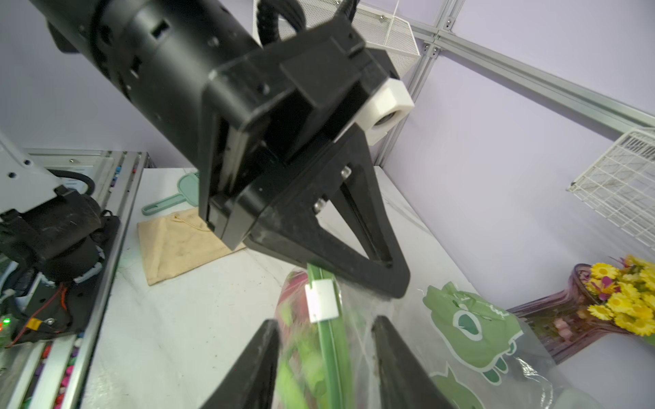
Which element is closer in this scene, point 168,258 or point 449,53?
point 168,258

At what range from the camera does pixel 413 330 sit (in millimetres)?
355

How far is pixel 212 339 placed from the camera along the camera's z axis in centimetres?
35.0

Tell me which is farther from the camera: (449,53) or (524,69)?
(449,53)

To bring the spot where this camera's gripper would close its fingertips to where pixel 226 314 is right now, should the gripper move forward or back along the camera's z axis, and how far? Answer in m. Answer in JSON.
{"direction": "forward", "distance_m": 0.284}

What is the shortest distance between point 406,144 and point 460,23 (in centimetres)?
31.6

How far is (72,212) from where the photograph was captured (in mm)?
294

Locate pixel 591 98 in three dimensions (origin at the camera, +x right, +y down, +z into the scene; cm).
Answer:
(42.9, -15.1, 36.6)

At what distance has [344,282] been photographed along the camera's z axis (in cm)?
9.9

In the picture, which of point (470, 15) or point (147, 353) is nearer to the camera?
point (147, 353)

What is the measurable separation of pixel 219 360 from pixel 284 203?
0.364 m

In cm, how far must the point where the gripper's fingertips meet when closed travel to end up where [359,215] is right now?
5.3

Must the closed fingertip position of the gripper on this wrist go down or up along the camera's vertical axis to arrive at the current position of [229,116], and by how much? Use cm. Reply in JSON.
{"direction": "up", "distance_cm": 6.9}

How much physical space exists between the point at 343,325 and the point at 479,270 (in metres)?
0.609

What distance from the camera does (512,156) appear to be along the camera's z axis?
488 mm

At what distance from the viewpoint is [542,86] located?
425 mm

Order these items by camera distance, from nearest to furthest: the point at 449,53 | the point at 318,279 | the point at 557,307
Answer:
1. the point at 318,279
2. the point at 557,307
3. the point at 449,53

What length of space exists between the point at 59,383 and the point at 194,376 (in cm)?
15.3

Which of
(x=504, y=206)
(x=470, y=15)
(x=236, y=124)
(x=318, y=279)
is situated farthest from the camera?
(x=470, y=15)

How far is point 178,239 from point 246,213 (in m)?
0.451

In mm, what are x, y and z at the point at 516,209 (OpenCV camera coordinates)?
(408, 18, 485)

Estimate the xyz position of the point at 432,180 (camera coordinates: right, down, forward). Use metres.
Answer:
(0.322, -0.054, 0.677)

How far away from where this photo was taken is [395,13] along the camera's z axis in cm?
53.7

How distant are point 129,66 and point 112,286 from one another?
435 millimetres

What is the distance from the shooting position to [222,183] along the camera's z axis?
0.086 metres

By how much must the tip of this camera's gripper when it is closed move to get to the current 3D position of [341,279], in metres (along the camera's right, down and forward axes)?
(0.007, -0.019, 0.003)

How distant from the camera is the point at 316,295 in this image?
0.090 meters
